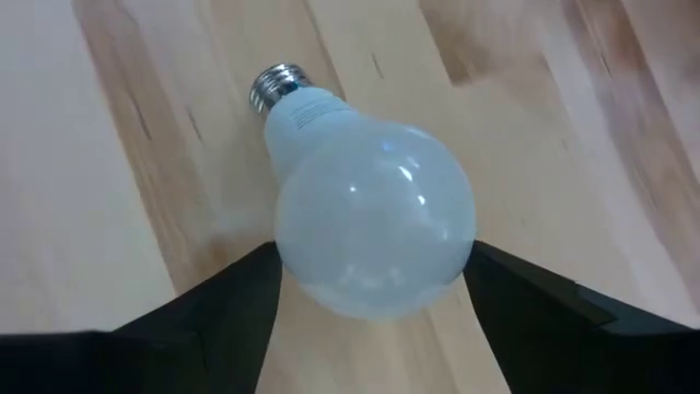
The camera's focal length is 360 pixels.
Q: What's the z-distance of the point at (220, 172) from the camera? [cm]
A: roughly 15.0 cm
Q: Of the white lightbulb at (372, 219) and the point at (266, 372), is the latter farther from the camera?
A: yes
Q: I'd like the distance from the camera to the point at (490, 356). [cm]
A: roughly 15.3 cm
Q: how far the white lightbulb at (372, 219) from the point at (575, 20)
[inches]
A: roughly 6.2 in
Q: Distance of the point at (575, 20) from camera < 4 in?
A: no
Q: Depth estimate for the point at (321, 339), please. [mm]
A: roughly 148 mm
